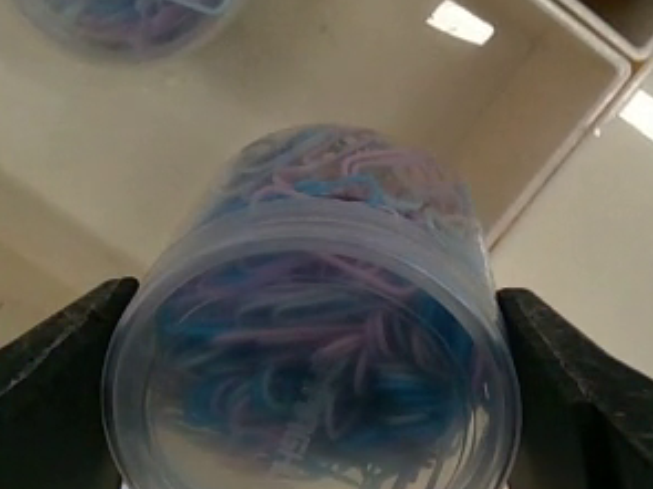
In this picture, how far from the camera is point (412, 32) in metres?
0.245 m.
As seen in the photo, which lies farther from the camera: point (167, 16) or point (233, 417)?
It would be point (167, 16).
Let me know how far beyond point (640, 434) point (297, 259) sits along the viewing direction. In metres, please.
Point (297, 259) is farther by 0.038 m.
From where this photo was taken, how far away is point (505, 18) in metres?
0.241 m from the camera.
